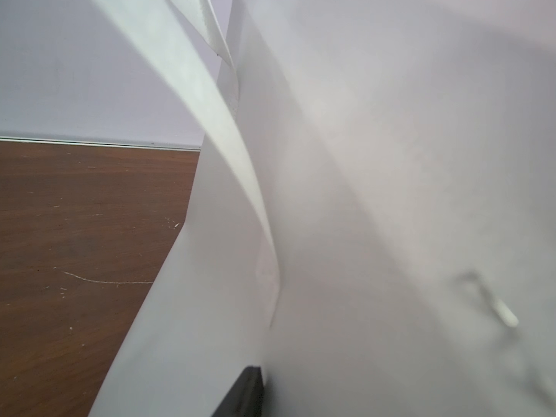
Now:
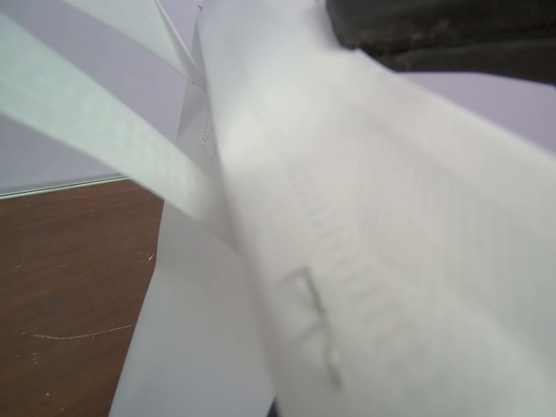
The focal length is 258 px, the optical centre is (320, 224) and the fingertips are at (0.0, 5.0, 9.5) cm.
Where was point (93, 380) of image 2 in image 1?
[113, 325]
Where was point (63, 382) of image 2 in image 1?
[86, 320]
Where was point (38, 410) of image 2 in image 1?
[62, 340]
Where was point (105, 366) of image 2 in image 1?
[124, 314]
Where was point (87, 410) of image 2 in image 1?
[104, 351]
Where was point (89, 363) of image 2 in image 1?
[111, 309]
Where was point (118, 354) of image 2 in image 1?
[137, 306]
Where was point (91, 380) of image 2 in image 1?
[111, 324]
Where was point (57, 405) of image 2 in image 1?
[79, 340]
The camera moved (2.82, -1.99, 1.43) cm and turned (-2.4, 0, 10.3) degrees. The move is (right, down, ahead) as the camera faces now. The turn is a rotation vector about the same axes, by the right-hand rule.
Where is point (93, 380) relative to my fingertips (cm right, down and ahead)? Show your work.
In image 1: (113, 325)
Lens distortion: small
Corrected for the turn = (113, 325) rotated by (2.4, 0, -10.3) degrees = (137, 347)
Shift in x = 137 - 93 = 44 px
Pixels from centre = 137 - 320 = -183 px
Depth = (focal length × move right - pixels from centre × move ahead) / shift = (258 × 2.82 - (-183) × 1.43) / 44 = (727.56 - (-261.69)) / 44 = 989.25 / 44 = 22.5 cm
Right of the camera ≈ -19.9 cm
Down from the camera ≈ 12.8 cm
Offset = (right, down, depth) - fingertips = (-19.9, 12.8, 22.5) - (0.0, 5.0, 9.5) = (-19.9, 7.8, 13.0) cm
Between the fingers? no
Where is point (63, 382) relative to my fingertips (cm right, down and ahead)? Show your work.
In image 1: (86, 320)
Lens distortion: small
Corrected for the turn = (86, 320) rotated by (2.4, 0, -10.3) degrees = (110, 347)
Shift in x = 110 - 63 = 47 px
Pixels from centre = 110 - 320 = -210 px
Depth = (focal length × move right - pixels from centre × move ahead) / shift = (258 × 2.82 - (-210) × 1.43) / 47 = (727.56 - (-300.3)) / 47 = 1027.86 / 47 = 21.9 cm
Right of the camera ≈ -22.0 cm
Down from the camera ≈ 12.5 cm
Offset = (right, down, depth) - fingertips = (-22.0, 12.5, 21.9) - (0.0, 5.0, 9.5) = (-22.0, 7.5, 12.4) cm
Between the fingers? no
